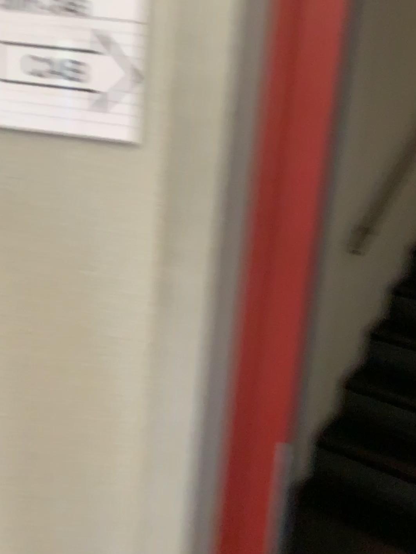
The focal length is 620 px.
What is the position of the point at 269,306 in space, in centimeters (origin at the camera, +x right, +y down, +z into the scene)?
(9, 4, 87)

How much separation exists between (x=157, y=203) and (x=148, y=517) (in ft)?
1.44

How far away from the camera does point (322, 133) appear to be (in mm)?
788

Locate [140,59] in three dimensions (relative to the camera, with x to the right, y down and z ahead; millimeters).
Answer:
(-79, -253, 713)

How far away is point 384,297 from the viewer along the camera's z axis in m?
3.12

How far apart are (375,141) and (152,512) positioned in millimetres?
1918

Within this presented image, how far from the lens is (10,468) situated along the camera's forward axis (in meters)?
0.92

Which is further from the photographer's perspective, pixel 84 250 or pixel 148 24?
pixel 84 250

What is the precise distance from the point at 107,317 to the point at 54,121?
0.85ft

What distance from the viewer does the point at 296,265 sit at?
846 millimetres

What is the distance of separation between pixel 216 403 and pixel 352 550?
1.77m

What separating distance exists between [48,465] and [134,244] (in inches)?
14.1

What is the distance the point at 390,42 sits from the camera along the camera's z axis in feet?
7.67

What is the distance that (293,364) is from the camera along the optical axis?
2.90ft

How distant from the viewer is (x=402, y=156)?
108 inches

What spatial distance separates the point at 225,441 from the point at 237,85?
0.49 meters

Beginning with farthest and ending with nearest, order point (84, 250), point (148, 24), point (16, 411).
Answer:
point (16, 411), point (84, 250), point (148, 24)

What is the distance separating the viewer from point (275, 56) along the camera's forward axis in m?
0.76

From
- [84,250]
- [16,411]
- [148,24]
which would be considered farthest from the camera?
[16,411]

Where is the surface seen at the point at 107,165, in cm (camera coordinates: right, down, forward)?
(-12, -14, 77)

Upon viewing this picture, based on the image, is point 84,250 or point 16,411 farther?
point 16,411

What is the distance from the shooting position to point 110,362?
0.84 metres
